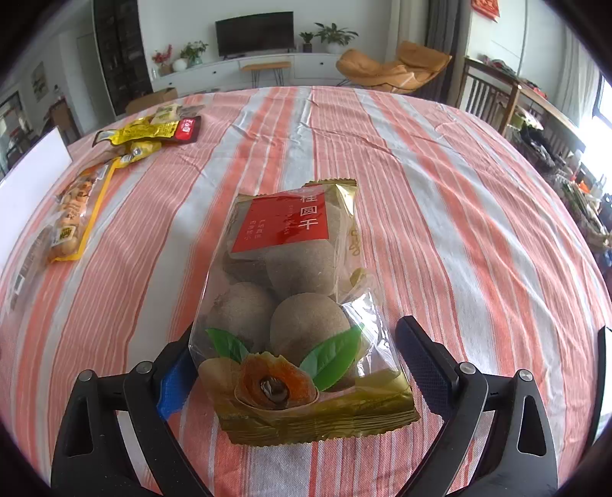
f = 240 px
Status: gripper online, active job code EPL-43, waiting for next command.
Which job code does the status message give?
EPL-43
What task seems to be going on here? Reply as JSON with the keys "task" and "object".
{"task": "picking up or placing a packet", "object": "clear and gold packet with round brown items inside"}
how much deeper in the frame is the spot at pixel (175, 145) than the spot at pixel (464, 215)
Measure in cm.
7.7 centimeters.
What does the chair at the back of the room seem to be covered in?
It seems to be covered in tan or brown leather, or something that looks like it.
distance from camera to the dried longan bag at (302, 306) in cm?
7.6 centimeters.
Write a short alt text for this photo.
A black two-fingered gripper reaches around a packet of round brown fruit on a striped tablecloth, with more snack packs behind it.
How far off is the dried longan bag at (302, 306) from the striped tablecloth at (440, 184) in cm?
20.1 centimeters.
